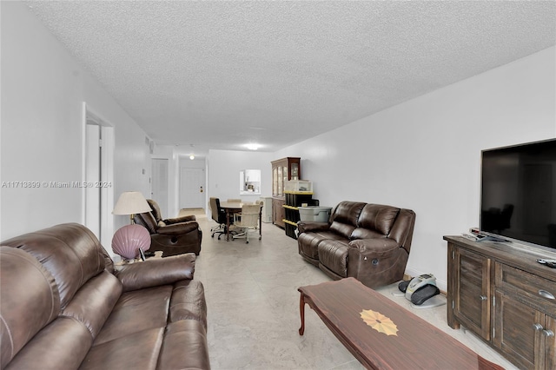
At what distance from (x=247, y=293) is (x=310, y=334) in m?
1.03

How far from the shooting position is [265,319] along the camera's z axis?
93.3 inches

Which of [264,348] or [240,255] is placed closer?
[264,348]

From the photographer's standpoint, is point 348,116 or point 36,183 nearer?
point 36,183

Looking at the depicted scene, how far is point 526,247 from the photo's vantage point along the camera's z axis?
6.34 feet

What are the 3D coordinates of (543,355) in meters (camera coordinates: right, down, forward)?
(1.66, 1.07, 1.52)

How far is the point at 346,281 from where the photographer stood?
2.25 m

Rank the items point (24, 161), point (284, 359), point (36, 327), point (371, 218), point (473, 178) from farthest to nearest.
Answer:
point (371, 218) → point (473, 178) → point (284, 359) → point (24, 161) → point (36, 327)

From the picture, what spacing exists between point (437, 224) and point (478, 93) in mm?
1530

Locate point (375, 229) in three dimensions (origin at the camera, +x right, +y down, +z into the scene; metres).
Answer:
(1.37, 0.63, 3.42)

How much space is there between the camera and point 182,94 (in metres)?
3.11

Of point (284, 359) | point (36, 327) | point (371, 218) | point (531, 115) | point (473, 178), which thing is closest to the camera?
point (36, 327)

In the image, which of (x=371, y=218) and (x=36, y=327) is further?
(x=371, y=218)

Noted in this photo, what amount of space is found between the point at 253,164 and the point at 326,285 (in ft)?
21.7

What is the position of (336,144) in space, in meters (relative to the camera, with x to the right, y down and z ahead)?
(1.23, -0.85, 5.11)

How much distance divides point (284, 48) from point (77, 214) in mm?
2382

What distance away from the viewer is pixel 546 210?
1.74 m

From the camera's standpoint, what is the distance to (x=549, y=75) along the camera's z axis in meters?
2.07

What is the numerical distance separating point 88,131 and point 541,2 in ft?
14.2

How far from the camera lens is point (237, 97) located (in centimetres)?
324

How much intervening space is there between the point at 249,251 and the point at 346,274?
2.23 m

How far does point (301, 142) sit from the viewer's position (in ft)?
21.8

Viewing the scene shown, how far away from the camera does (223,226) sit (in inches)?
252
